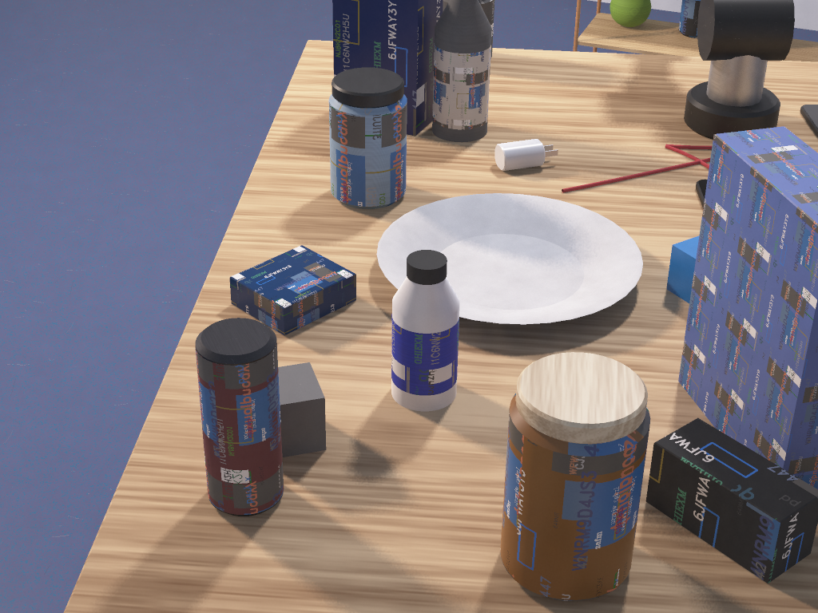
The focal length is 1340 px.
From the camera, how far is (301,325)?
1127mm

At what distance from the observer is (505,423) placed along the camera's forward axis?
1017mm

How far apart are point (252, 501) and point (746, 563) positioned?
33.3 cm

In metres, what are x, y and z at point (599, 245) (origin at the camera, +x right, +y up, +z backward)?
(0.176, 0.056, -1.232)

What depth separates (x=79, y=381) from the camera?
2.374m

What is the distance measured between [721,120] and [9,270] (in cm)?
171.0

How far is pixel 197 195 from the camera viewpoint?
299.6 cm

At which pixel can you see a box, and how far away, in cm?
(733, 499), 87.0 cm

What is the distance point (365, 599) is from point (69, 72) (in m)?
3.008

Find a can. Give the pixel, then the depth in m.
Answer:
(240, 415), 0.872 m

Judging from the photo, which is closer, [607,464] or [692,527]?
[607,464]

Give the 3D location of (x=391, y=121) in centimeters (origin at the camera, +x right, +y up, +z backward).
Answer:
(-1.6, 17.5, -126.7)

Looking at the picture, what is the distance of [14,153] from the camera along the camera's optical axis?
124.85 inches

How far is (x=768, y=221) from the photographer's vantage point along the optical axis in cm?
89.7

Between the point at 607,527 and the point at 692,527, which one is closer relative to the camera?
the point at 607,527

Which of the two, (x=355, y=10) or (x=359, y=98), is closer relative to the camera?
(x=359, y=98)

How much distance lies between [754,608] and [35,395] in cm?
172.4

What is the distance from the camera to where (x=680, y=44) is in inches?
105.71

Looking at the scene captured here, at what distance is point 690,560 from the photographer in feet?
2.920
